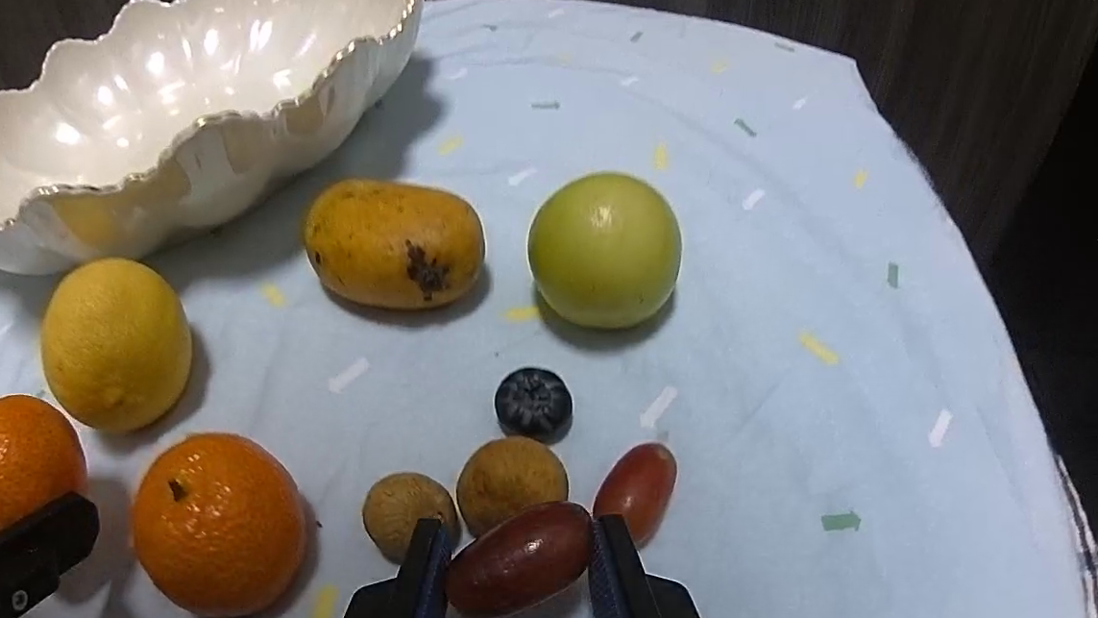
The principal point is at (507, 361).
**Question:** camera frame is x right, y down, z forward. where is the blueberry, in centimetres?
**Answer:** 0.4, 0.7, 16.1

